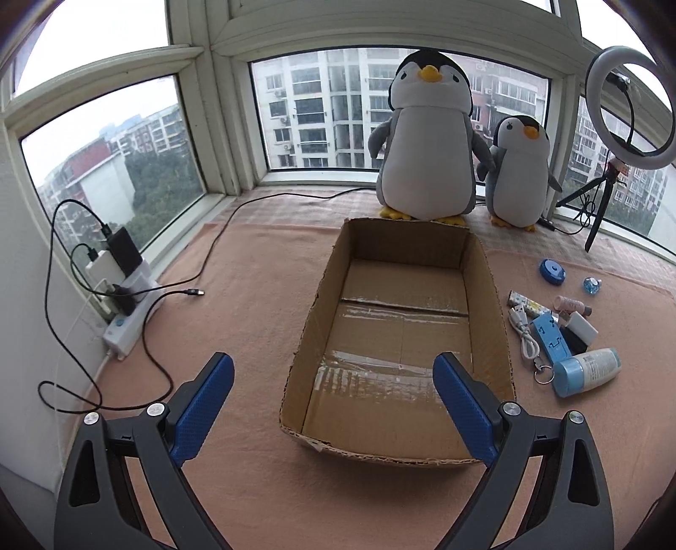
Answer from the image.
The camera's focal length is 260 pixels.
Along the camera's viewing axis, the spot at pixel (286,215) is 47.4 cm out.
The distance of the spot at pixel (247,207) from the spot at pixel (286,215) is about 10.9 cm.
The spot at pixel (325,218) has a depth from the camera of 45.2 cm.
